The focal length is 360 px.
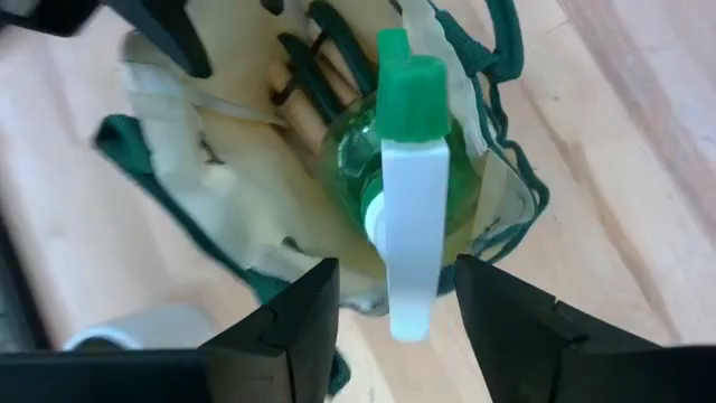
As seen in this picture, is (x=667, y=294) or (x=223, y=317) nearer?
(x=667, y=294)

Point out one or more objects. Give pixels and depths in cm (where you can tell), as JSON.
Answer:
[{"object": "gardening bag", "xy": [201, 191]}, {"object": "spray bottle", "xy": [408, 168], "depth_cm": 8.7}]

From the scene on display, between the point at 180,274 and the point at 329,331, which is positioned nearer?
the point at 329,331

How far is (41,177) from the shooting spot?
357 millimetres

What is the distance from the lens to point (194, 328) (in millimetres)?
294

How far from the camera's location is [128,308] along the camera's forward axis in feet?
1.095

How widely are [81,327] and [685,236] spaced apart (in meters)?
0.498

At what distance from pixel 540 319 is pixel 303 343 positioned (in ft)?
0.143

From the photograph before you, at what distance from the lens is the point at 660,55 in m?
0.227

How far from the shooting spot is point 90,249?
1.127 ft

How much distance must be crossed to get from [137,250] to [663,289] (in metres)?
0.408

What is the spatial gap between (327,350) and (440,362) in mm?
202

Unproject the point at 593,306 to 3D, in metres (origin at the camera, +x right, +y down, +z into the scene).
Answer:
(0.151, 0.066, 0.233)

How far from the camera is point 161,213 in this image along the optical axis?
1.058 ft

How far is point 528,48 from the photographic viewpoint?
0.244 meters

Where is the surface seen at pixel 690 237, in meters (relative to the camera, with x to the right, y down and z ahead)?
(0.202, 0.020, 0.219)

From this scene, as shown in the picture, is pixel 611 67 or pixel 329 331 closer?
pixel 329 331

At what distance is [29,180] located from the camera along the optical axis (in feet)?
1.185
